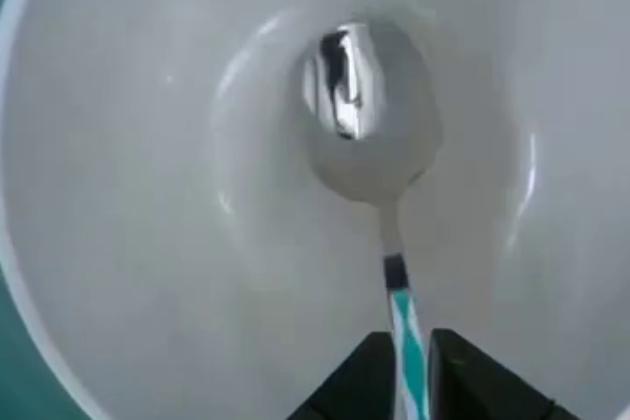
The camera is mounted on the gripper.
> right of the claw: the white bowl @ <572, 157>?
yes
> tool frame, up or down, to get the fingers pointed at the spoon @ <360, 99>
up
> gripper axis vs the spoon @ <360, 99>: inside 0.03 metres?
no
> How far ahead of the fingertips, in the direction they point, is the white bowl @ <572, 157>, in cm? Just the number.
6.3
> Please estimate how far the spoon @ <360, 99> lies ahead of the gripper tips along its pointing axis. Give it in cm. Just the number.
6.7
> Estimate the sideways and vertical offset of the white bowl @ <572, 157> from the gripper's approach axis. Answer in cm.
right: 5.0 / up: 2.7
